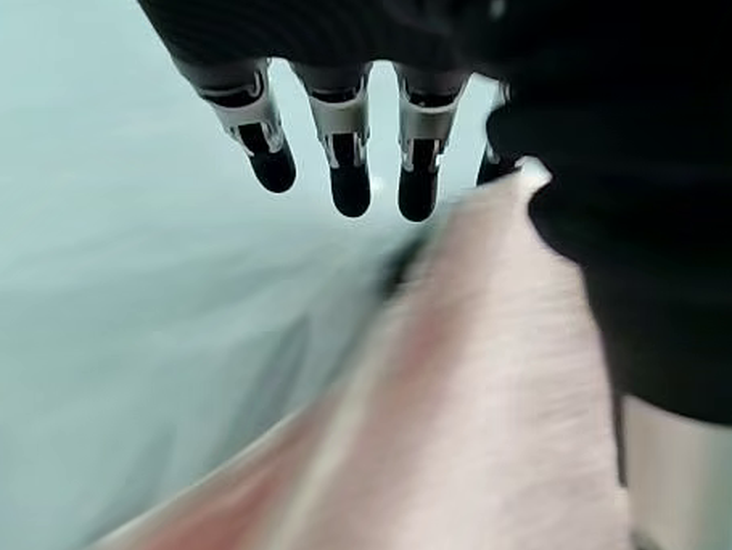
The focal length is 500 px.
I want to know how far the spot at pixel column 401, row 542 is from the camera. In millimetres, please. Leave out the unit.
162
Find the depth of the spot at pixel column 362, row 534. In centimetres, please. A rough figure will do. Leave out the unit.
16
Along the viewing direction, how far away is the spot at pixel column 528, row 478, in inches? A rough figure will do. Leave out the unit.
7
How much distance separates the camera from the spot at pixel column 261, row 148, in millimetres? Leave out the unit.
171
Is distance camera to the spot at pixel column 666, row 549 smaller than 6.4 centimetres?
Nope
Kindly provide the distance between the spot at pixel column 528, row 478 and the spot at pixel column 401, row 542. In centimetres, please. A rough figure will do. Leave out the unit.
6
